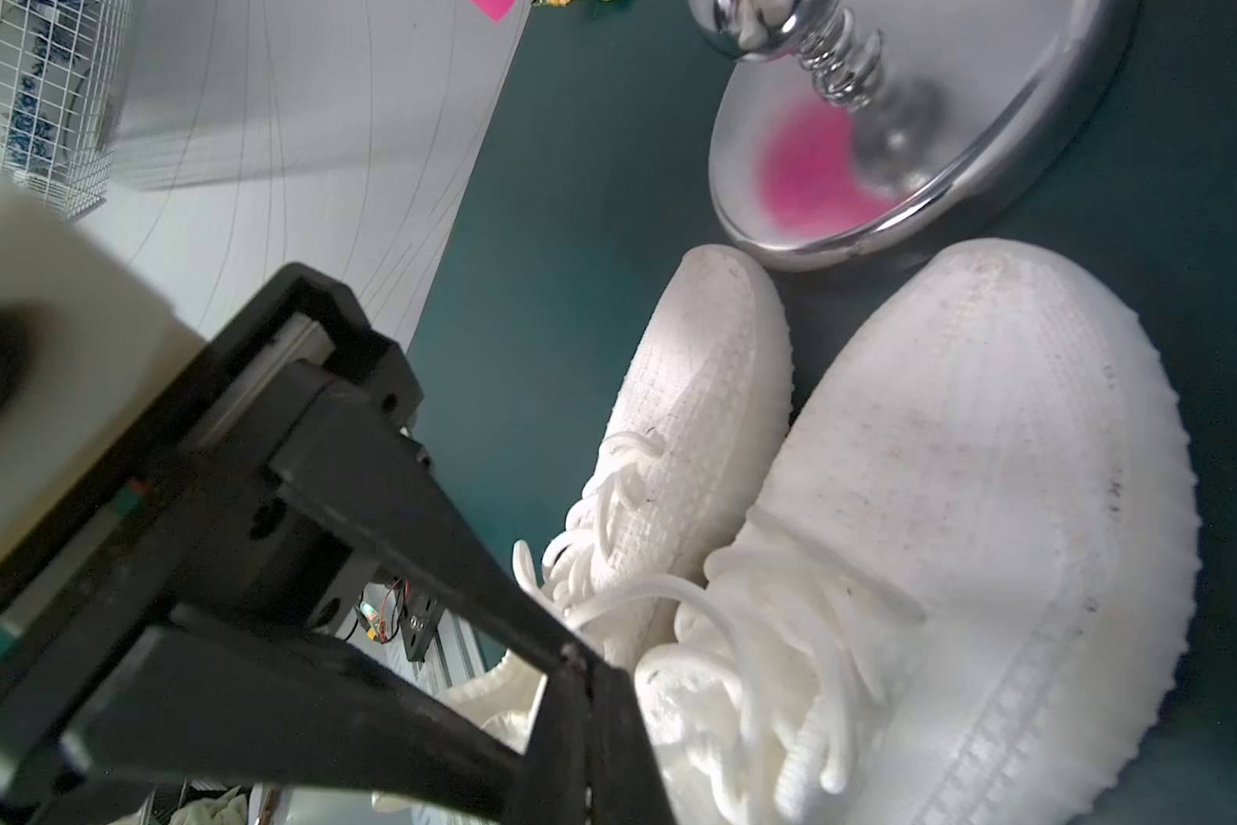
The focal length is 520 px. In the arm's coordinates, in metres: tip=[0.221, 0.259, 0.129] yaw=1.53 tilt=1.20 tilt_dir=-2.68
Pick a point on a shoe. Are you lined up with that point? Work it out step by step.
Shoe: at (921, 683)
Going straight down, the gripper lands at: (734, 705)
Gap right in the image ≈ 0.031 m
Gap up in the image ≈ 0.004 m
Image right, in the arm's axes = (cos(yaw), sin(yaw)) = (cos(1.53), sin(1.53)) = (0.041, 0.999)
Image up, in the arm's axes = (-sin(yaw), cos(yaw)) = (-0.999, 0.041)
Move = gap right × image right + gap up × image up = 0.031 × (0.041, 0.999) + 0.004 × (-0.999, 0.041) = (-0.003, 0.031) m
New position = tip + move = (0.221, 0.259) + (-0.003, 0.031) = (0.218, 0.290) m
Distance to move = √((-0.003)² + 0.031²) = 0.031 m
Lined up (within 0.02 m)? 0.031 ≥ 0.02, so no
